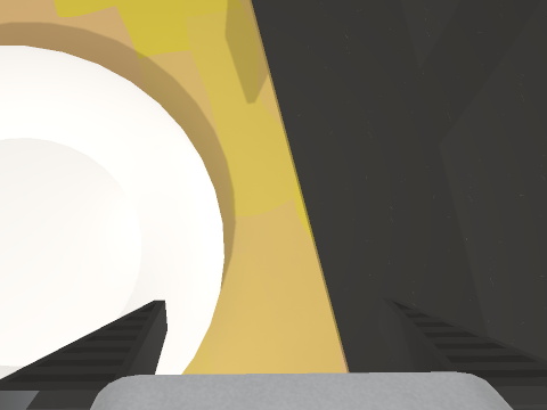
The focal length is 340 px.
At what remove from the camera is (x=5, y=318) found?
17.9cm

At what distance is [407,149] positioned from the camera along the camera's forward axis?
1.020 meters

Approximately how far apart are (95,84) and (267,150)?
0.106 m

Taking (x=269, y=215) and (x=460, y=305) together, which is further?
(x=460, y=305)

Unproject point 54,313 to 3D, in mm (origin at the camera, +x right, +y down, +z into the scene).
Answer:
(-125, 62, 185)

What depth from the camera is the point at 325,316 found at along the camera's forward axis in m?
0.223

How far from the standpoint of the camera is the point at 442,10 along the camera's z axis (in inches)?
41.46

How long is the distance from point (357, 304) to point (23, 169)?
92.4cm

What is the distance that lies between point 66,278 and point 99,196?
0.165ft

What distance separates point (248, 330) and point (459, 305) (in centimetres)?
101.5

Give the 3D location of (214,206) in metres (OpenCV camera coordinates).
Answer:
(-0.034, 0.001, 0.195)

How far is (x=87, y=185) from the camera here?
190 mm

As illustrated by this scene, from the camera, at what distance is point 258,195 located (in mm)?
216

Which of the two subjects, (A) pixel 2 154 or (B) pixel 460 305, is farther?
(B) pixel 460 305

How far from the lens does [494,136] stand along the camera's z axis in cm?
107.9

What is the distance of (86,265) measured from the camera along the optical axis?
18.9 centimetres

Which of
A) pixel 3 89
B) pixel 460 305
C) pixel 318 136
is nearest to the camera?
pixel 3 89
